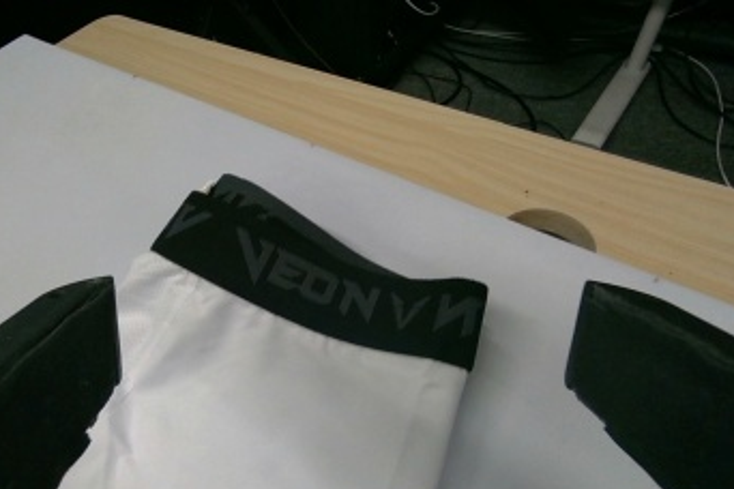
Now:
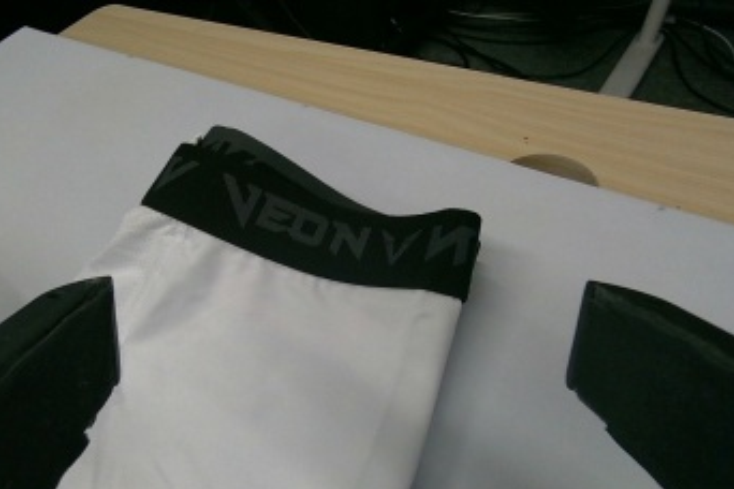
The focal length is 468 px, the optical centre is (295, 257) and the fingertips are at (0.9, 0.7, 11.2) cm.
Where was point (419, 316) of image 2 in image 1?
[426, 385]
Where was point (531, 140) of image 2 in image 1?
[531, 194]
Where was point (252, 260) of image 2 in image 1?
[262, 316]
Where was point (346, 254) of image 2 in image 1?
[355, 315]
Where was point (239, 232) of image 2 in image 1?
[250, 287]
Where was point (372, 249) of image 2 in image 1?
[381, 312]
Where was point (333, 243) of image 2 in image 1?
[343, 303]
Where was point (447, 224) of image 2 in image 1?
[456, 294]
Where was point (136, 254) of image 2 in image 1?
[145, 300]
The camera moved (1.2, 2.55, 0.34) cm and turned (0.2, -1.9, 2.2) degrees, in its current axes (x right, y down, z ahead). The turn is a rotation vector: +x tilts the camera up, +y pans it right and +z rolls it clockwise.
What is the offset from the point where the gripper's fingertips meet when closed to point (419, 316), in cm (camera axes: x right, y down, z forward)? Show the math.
Match in image 1: (426, 385)
Lens distortion: small
Corrected for the turn = (426, 385) rotated by (-0.2, 1.9, -2.2) degrees = (448, 383)
Parallax in y = 383 - 316 = 67 px
Pixels from centre = 383 - 257 = 126 px
Depth = (focal length * move down - pixels from centre * move ahead) / parallax = (468 * 2.55 - 126 * 0.34) / 67 = (1193.4 - 42.84) / 67 = 1150.56 / 67 = 17.2 cm
Right of the camera = (x - centre x) * depth / focal length = (419 - 295) * 17.2 / 468 = 4.6 cm
Down from the camera = (y - centre y) * depth / focal length = (316 - 257) * 17.2 / 468 = 2.2 cm
Offset = (right, down, depth) - fingertips = (4.6, 2.2, 17.2) - (0.9, 0.7, 11.2) = (3.7, 1.5, 6.0) cm
If I closed now, would that point be between the fingertips? no
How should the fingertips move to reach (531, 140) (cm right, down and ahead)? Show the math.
Match in image 1: (531, 194)
Lens distortion: small
Corrected for the turn = (531, 194) rotated by (-0.2, 1.9, -2.2) degrees = (548, 185)
Parallax in y = 185 - 140 = 45 px
Pixels from centre = 185 - 257 = -72 px
Depth = (focal length * move down - pixels from centre * move ahead) / parallax = (468 * 2.55 - (-72) * 0.34) / 45 = (1193.4 - (-24.48)) / 45 = 1217.88 / 45 = 27.1 cm
Right of the camera = (x - centre x) * depth / focal length = (531 - 295) * 27.1 / 468 = 13.7 cm
Down from the camera = (y - centre y) * depth / focal length = (140 - 257) * 27.1 / 468 = -6.8 cm
Offset = (right, down, depth) - fingertips = (13.7, -6.8, 27.1) - (0.9, 0.7, 11.2) = (12.8, -7.5, 15.9) cm
If I closed now, would that point be between the fingertips? no
